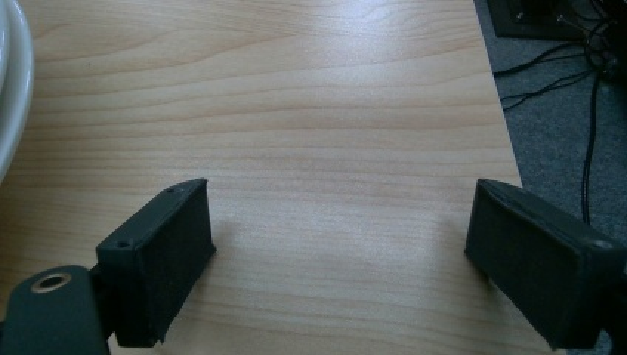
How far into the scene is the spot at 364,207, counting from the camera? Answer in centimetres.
11.0 centimetres.
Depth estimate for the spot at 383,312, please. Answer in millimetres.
94 millimetres.
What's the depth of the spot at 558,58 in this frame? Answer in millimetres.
1064 millimetres.
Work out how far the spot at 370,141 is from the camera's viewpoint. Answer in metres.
0.122 metres.
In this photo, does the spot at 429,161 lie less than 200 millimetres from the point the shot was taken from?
Yes.
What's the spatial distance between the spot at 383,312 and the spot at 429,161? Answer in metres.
0.056 metres.
